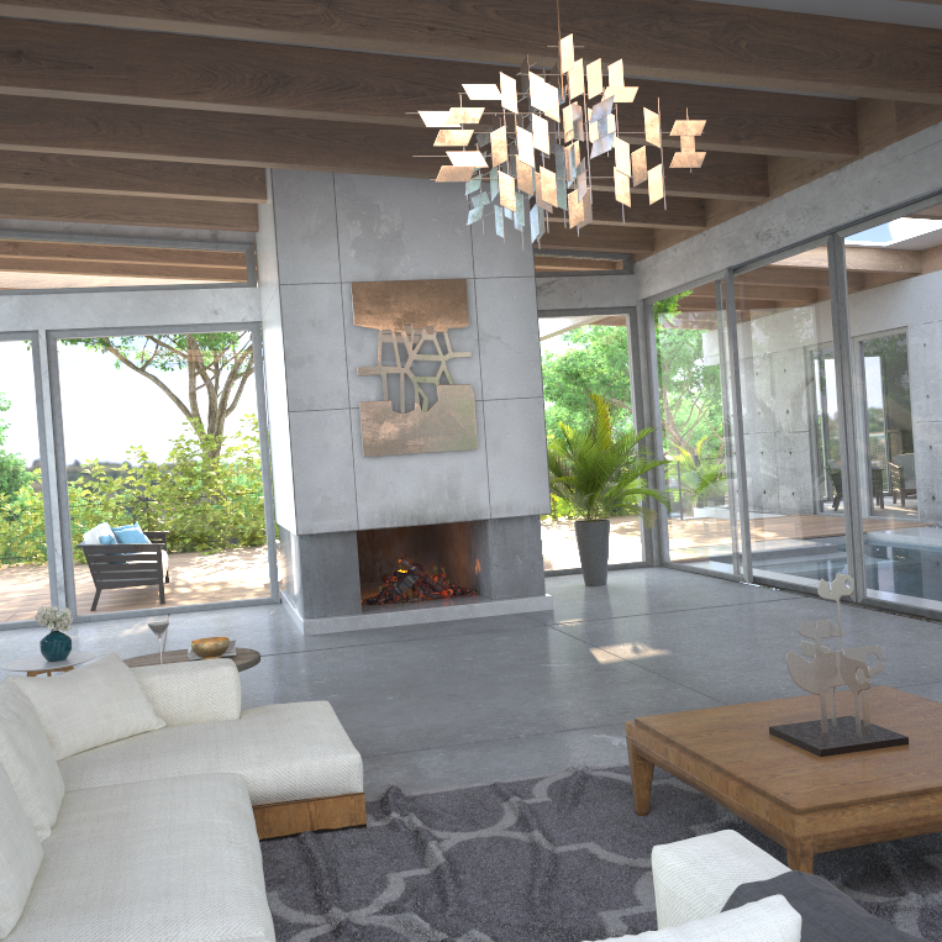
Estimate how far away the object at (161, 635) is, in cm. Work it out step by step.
Opposite edges: (155, 621), (163, 663)
Real size ≈ 19.1 cm
Size in pixels = sqrt((163 - 155)^2 + (663 - 621)^2) = 43 px
Focal length ≈ 1090 px
Distance from the camera = focal length * real size / size in pixels = 1090 * 19.1 / 43 = 484.2 cm
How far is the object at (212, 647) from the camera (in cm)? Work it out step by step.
Opposite edges: (191, 650), (229, 645)
Real size ≈ 17.7 cm
Size in pixels = sqrt((229 - 191)^2 + (650 - 645)^2) = 38 px
Distance from the camera = focal length * real size / size in pixels = 1090 * 17.7 / 38 = 507.7 cm
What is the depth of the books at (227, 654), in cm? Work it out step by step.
Opposite edges: (187, 655), (236, 651)
Real size ≈ 23.6 cm
Size in pixels = sqrt((236 - 187)^2 + (655 - 651)^2) = 49 px
Distance from the camera = focal length * real size / size in pixels = 1090 * 23.6 / 49 = 525.0 cm
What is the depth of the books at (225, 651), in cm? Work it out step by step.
Opposite edges: (188, 649), (236, 647)
Real size ≈ 22.9 cm
Size in pixels = sqrt((236 - 188)^2 + (649 - 647)^2) = 48 px
Distance from the camera = focal length * real size / size in pixels = 1090 * 22.9 / 48 = 520.0 cm
